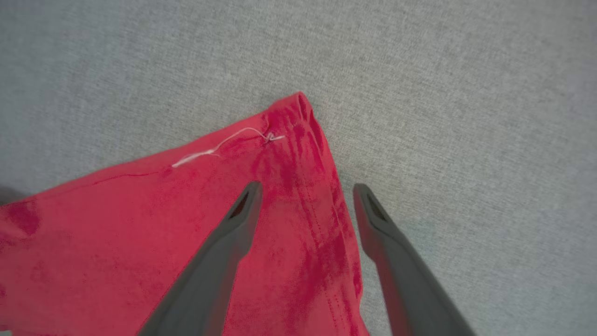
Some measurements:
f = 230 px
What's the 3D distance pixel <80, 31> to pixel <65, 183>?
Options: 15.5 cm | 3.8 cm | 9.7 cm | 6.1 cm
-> 9.7 cm
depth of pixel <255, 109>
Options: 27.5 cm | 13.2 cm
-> 13.2 cm
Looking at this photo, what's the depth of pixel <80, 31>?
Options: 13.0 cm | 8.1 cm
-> 13.0 cm
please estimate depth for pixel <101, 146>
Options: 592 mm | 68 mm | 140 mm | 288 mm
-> 140 mm
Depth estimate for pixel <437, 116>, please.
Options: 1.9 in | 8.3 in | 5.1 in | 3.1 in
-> 5.1 in
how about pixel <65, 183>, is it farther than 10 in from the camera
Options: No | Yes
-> No
